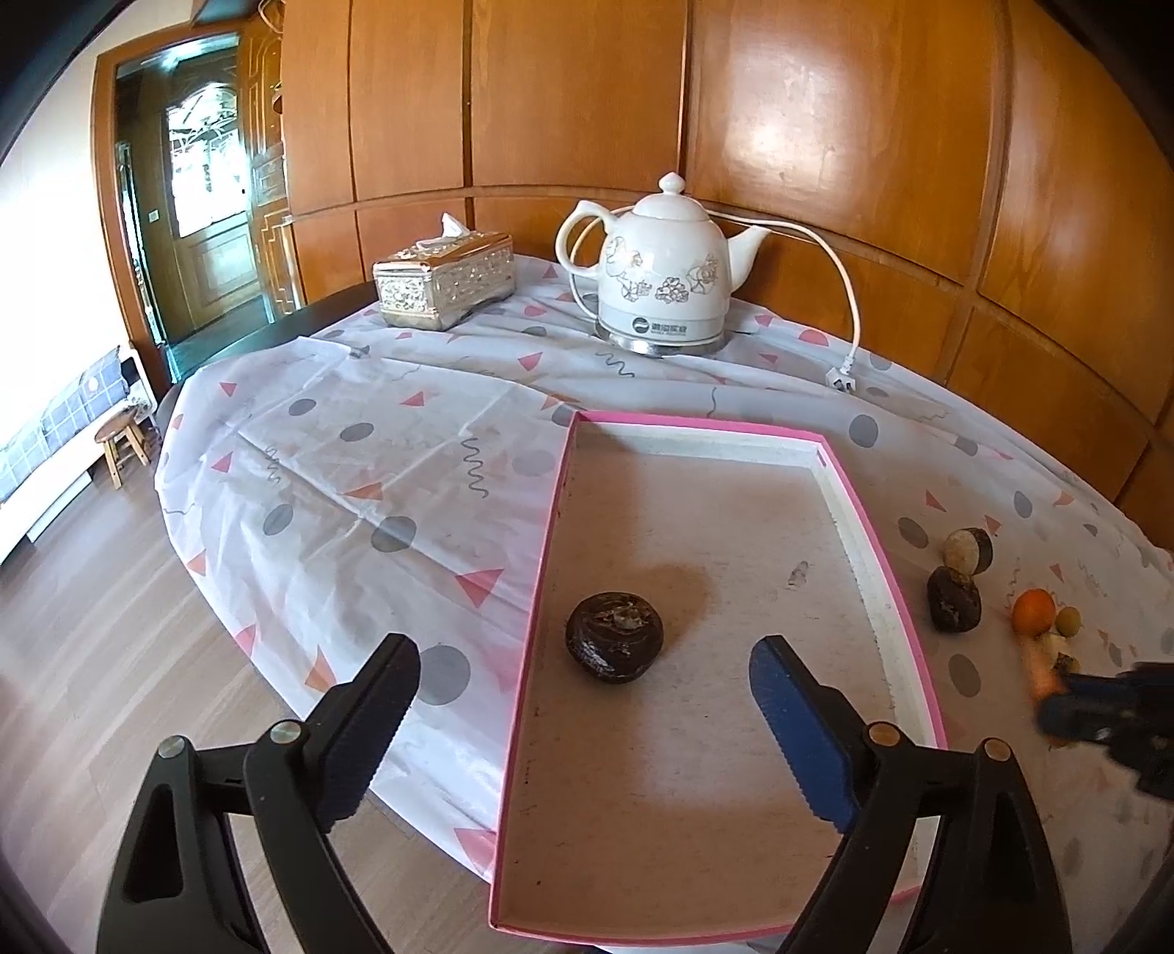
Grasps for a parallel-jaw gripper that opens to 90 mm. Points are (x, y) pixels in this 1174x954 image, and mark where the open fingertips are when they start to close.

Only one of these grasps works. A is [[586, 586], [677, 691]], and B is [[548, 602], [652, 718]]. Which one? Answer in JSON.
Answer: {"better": "A", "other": "blocked"}

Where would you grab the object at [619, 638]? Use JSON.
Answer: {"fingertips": [[593, 579], [632, 725]]}

